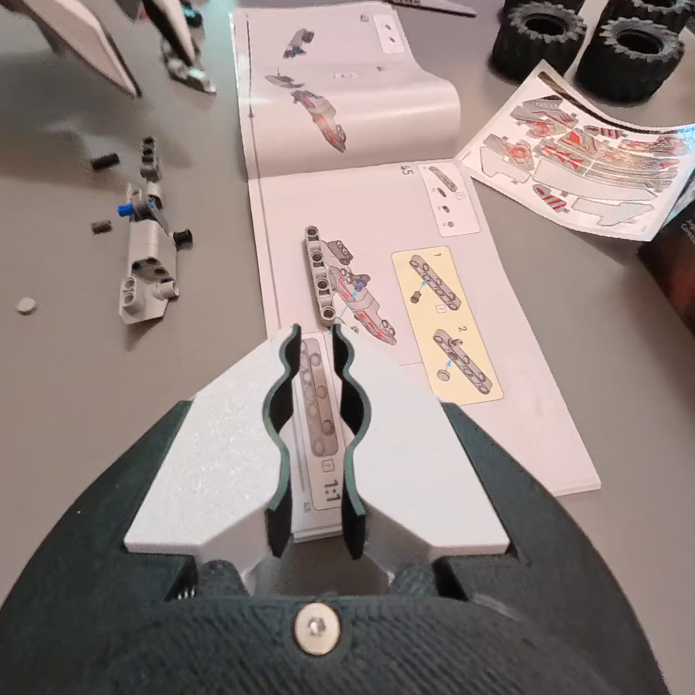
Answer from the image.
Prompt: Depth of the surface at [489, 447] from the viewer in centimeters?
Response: 8.4 centimeters.

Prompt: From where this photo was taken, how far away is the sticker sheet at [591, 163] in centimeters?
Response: 25.6 centimeters.

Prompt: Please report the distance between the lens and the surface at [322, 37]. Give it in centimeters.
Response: 29.9 centimeters.

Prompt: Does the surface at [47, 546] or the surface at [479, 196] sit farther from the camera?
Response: The surface at [479, 196].

